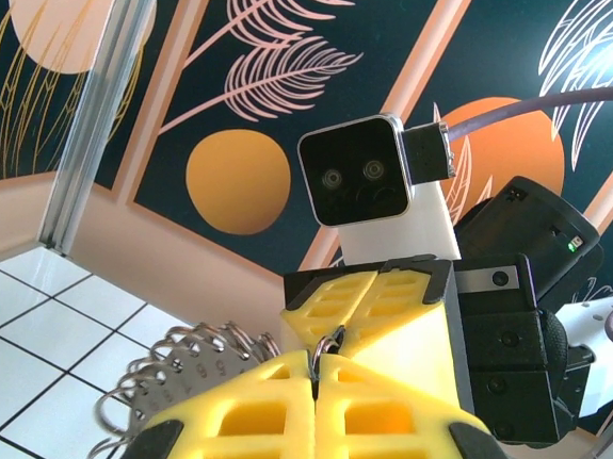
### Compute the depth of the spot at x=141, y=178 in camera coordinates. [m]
I'd estimate 0.715 m.

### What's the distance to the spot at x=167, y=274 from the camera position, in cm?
75.1 cm, roughly.

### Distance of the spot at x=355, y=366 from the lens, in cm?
Looks like 8.3 cm.

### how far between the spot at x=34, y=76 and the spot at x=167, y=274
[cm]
Close to 36.6 cm.

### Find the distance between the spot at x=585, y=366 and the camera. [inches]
About 10.0 in.

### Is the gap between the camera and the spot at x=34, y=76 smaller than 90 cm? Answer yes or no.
yes

